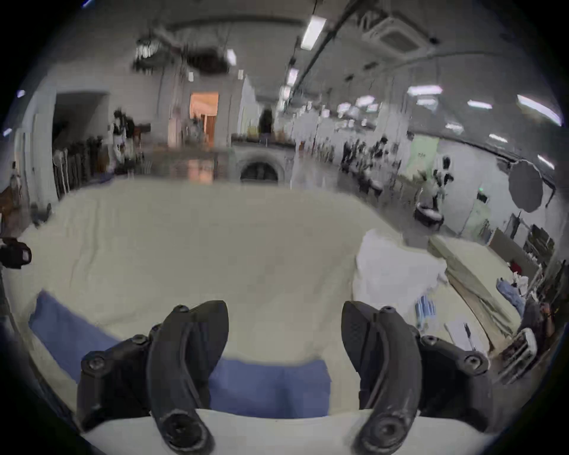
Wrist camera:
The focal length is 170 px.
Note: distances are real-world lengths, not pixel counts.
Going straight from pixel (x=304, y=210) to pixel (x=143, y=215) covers 0.646 m.
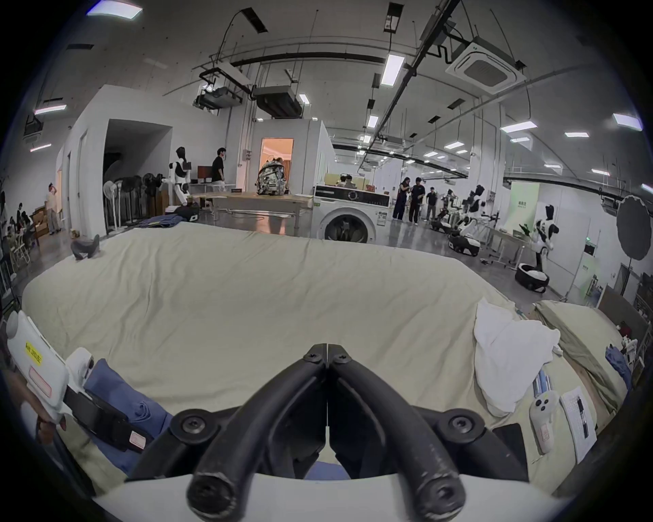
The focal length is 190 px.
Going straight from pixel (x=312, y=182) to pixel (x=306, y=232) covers 5.129 m.
